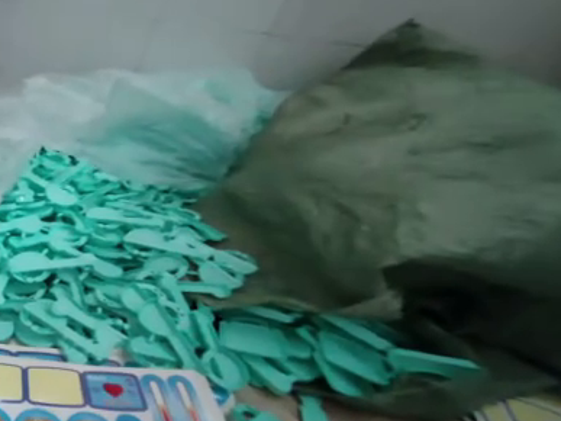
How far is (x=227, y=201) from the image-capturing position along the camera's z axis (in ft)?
2.26

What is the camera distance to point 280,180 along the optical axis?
649mm

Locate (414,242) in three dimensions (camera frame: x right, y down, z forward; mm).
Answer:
(100, 36, 529)

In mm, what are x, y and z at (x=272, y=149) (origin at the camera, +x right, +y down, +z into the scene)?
(-8, -118, 767)

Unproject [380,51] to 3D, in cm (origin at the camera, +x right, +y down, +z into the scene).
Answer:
(16.8, -40.7, 112.3)

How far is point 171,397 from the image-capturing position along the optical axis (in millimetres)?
405

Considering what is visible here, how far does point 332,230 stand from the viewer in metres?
0.56

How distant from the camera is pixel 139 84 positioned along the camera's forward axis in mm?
599

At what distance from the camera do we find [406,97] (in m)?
0.95

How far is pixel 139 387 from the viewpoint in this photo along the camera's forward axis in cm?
39.7

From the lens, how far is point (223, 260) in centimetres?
59.0

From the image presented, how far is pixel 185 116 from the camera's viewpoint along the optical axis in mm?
674
